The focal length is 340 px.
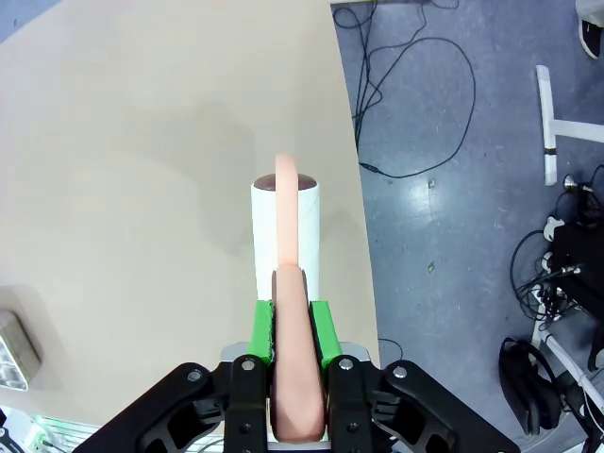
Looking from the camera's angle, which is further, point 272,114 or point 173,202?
point 173,202

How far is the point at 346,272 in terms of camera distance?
1.155 ft

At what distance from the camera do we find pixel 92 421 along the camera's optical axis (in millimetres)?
442

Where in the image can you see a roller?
(268, 236)

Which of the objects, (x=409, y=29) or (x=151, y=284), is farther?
(x=409, y=29)

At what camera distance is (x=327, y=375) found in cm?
10.9

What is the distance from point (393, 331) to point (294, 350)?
1341 millimetres

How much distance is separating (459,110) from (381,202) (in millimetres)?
443

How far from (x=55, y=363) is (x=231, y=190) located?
1.336 feet

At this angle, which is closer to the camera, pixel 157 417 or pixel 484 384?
pixel 157 417

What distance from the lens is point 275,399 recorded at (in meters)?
0.109

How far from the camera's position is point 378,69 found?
1.050 m

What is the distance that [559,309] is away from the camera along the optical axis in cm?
131.2

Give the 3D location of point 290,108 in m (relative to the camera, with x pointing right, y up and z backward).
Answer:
(-0.012, 0.115, -0.303)

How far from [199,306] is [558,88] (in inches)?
58.99

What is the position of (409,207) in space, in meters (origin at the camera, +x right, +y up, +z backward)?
(0.383, 0.090, -1.197)

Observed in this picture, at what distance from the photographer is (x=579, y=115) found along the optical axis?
106.3cm

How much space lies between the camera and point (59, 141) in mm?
306
